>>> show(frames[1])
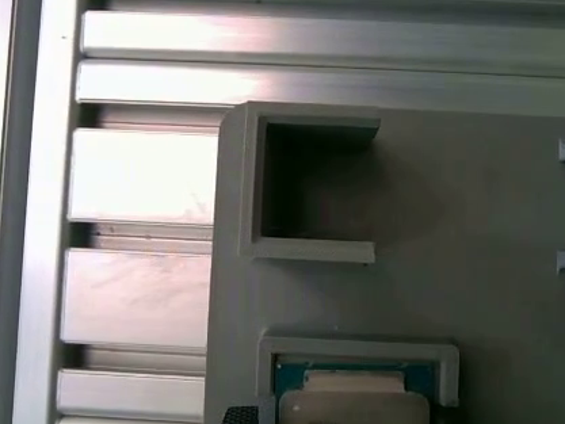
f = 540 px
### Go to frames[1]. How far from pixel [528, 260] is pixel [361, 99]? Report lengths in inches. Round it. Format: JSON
{"answer_in": 3}

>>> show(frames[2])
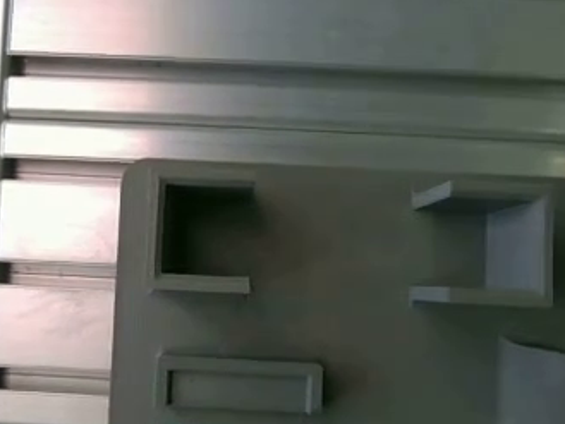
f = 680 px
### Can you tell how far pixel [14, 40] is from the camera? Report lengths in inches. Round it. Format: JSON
{"answer_in": 10}

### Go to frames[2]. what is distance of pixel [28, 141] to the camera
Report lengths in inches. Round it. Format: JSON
{"answer_in": 10}

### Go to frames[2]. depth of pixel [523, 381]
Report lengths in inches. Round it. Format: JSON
{"answer_in": 10}

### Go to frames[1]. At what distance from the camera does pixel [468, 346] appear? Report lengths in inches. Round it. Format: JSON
{"answer_in": 6}

